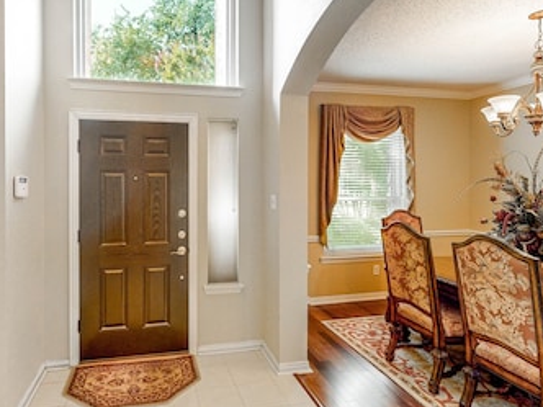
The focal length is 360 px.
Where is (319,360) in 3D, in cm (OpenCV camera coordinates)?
(35, 129, 320)

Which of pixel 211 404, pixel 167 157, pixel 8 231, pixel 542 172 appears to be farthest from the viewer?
pixel 542 172

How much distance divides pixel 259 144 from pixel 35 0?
2.05 metres

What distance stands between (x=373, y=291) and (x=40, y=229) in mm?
3924

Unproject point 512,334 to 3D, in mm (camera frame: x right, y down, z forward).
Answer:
(1237, 681, 2217)

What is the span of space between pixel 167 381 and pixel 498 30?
3822mm

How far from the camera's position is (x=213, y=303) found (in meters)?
3.17

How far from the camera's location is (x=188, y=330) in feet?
10.2

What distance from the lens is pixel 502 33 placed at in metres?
3.32

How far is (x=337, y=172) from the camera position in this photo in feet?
14.9

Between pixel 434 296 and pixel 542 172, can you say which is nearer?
pixel 434 296

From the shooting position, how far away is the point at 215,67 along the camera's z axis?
3208 mm

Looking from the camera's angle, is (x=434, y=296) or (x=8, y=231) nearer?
(x=8, y=231)

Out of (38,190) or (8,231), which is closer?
(8,231)

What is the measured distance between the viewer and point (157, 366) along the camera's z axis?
2.86 metres

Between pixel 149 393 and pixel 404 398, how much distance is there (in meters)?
1.75

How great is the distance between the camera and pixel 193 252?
3073 mm

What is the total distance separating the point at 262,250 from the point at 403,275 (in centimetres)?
113

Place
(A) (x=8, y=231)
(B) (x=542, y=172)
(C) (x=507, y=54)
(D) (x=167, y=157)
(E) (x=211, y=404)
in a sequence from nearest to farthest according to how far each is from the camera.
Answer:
1. (A) (x=8, y=231)
2. (E) (x=211, y=404)
3. (D) (x=167, y=157)
4. (C) (x=507, y=54)
5. (B) (x=542, y=172)

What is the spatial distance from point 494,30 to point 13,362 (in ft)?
14.2

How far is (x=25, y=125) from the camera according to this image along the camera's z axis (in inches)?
85.6

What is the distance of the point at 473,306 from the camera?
245 cm

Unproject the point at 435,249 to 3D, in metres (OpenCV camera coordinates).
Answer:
(2.11, 0.58, 5.34)
